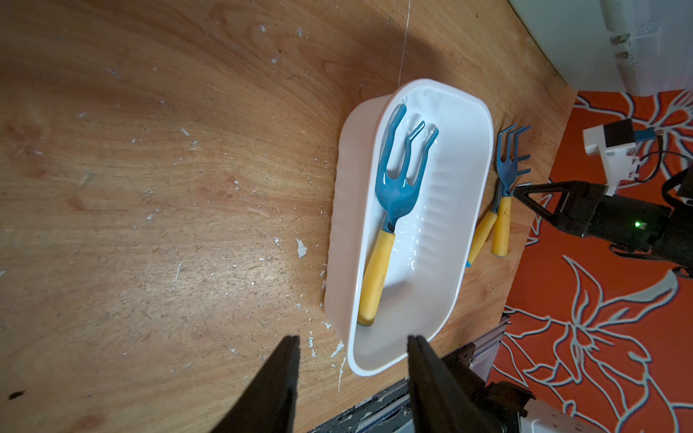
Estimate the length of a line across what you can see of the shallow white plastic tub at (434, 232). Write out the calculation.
True size ≈ 23.4 cm
Edges: (361, 375), (431, 80)
Size in the image = √((431 - 361)² + (375 - 80)²) = 303 px
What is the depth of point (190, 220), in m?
0.17
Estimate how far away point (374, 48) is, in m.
0.21
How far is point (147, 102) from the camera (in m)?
0.14
